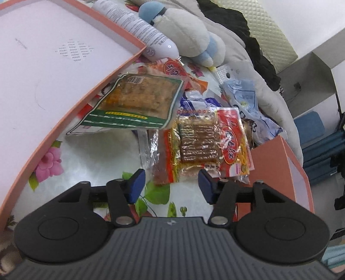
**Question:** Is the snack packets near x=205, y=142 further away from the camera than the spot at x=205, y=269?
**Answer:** yes

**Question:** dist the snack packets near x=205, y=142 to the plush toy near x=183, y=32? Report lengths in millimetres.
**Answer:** 220 mm

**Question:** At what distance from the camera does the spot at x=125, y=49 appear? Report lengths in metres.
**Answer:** 0.259 m

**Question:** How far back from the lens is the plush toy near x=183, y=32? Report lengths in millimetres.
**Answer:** 271 mm

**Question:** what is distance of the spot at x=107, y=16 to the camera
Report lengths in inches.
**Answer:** 8.8 in

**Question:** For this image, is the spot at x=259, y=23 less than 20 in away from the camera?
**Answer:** no

